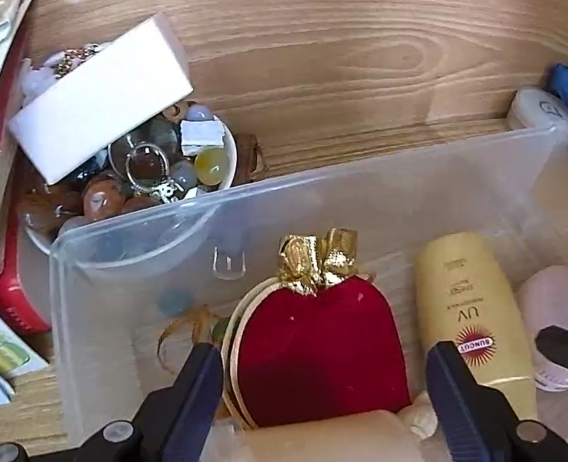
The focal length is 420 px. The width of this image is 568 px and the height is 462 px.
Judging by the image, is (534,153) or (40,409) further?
(534,153)

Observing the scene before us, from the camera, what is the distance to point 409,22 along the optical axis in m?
0.233

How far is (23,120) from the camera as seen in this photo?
0.134 metres

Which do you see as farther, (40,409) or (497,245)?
(497,245)

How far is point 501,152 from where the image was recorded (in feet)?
0.605

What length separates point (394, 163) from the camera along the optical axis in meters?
0.163

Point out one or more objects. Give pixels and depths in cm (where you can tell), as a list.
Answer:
- yellow sunscreen tube (472,316): 16.8 cm
- clear plastic bin (461,153)
- red velvet pouch (319,349): 15.7 cm
- white box (100,106): 14.2 cm

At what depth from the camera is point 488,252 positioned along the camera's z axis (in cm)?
19.3

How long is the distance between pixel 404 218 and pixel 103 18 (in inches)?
7.31

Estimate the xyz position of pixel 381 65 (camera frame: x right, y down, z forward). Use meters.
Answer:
(0.062, -0.110, 0.254)

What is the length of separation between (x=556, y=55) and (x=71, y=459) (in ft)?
1.339

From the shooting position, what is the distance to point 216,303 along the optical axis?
20.4 cm

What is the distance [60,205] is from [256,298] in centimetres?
9.4

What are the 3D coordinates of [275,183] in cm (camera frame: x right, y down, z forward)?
(-0.3, -1.8, 15.3)

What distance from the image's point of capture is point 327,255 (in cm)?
16.4

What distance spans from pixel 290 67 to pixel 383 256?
4.91 inches

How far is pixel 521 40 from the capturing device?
0.263 meters

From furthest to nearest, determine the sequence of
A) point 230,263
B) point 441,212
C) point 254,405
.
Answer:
point 441,212
point 230,263
point 254,405
